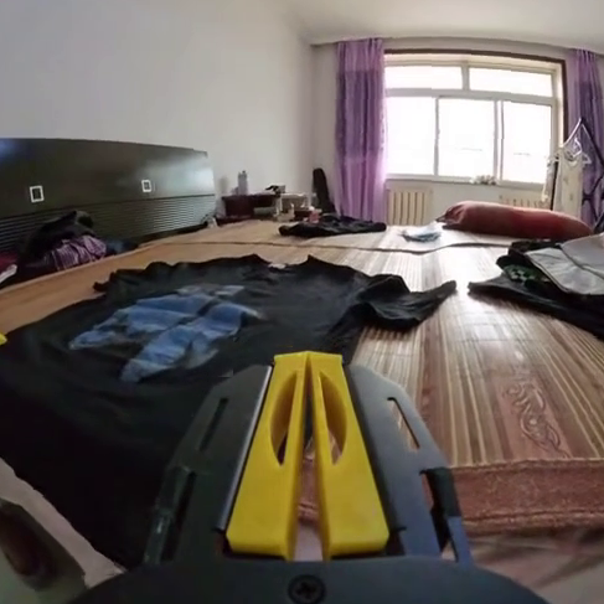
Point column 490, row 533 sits 0.20m from the camera.
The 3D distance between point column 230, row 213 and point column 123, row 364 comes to 2.85m.
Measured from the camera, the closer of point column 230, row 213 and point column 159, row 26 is point column 159, row 26.
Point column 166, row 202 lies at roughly 2.43m from the camera.
